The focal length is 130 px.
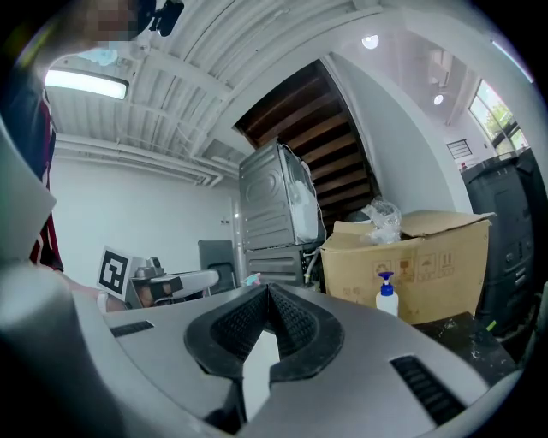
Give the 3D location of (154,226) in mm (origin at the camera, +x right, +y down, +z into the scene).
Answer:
(-1833, 126, 1567)

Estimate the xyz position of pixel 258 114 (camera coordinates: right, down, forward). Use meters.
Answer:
(-0.212, -1.380, 1.439)

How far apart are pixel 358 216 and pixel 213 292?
7.439ft

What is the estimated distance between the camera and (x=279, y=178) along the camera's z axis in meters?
0.895

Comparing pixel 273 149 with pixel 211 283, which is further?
pixel 273 149

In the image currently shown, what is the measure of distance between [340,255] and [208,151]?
2.457 metres

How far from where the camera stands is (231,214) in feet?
9.056

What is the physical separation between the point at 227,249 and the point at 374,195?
275.0 centimetres

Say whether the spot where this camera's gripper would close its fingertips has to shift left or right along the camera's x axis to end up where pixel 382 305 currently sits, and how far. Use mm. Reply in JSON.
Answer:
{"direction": "right", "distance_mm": 255}

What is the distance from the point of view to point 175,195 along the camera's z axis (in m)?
1.928

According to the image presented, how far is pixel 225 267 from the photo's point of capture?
2.136m

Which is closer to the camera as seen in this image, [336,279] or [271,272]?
[336,279]

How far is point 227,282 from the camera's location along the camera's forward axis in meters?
2.053

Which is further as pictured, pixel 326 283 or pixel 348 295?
pixel 326 283

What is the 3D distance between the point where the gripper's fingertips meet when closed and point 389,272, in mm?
322

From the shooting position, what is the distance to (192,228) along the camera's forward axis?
2034 mm

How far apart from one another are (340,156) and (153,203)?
2.959 metres

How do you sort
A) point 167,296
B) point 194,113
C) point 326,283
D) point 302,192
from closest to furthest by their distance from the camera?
point 167,296 → point 326,283 → point 302,192 → point 194,113

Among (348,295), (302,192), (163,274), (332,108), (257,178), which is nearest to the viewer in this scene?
(163,274)

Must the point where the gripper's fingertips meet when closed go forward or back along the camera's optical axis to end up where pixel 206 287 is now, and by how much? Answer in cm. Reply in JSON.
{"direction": "forward", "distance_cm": 6.7}

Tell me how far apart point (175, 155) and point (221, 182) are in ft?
3.614

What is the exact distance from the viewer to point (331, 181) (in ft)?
6.474

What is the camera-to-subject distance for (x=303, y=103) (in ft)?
4.109

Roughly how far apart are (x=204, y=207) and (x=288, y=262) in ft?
7.077

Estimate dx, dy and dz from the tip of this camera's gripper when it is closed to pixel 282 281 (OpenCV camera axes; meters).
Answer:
(0.059, 0.366, 0.690)

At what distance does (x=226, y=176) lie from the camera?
2608 millimetres

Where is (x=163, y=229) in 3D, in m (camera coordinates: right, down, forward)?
(-1.725, 0.182, 1.666)
